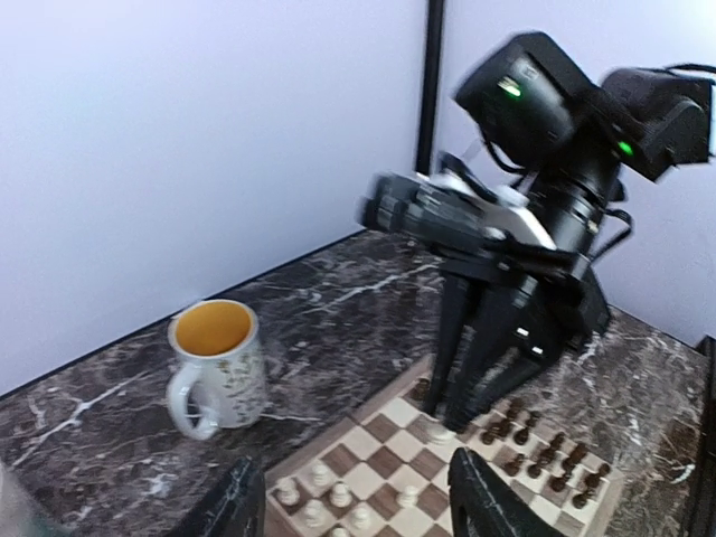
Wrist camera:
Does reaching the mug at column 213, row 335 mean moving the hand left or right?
left
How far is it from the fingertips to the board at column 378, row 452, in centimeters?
It's 28.4 centimeters.
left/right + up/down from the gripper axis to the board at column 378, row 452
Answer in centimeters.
Go 2.6 centimeters to the right and 21.6 centimeters down.
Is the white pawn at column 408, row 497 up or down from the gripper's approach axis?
You'd move down.
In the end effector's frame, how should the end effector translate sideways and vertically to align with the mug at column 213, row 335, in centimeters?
The alignment correction needed for the mug at column 213, row 335 in gripper coordinates is 15.0 centimeters to the left and 13.6 centimeters down.
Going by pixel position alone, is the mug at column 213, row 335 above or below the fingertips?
The mug at column 213, row 335 appears above the fingertips in the shot.
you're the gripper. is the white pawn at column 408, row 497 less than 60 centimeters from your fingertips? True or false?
True
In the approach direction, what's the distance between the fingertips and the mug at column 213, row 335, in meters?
About 0.267 meters along the axis.
